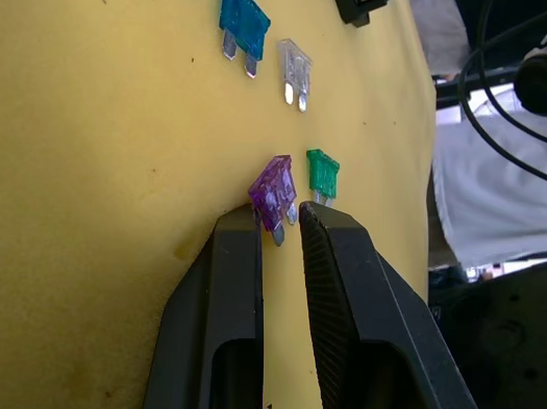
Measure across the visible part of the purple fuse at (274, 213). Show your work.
Real size ≈ 2.1 cm
Endpoints: (268, 164), (279, 245)
Size in pixels = √((279 − 268)² + (245 − 164)²) = 82 px
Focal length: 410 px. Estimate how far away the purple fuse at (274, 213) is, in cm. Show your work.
Depth = focal length × real size / size in pixels = 410 × 2.1 / 82 = 10.5 cm
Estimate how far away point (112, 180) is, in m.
0.065
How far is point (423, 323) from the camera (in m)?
0.062
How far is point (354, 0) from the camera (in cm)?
20.1
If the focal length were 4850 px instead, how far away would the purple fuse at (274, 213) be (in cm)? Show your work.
Depth = focal length × real size / size in pixels = 4850 × 2.1 / 82 = 124.2 cm
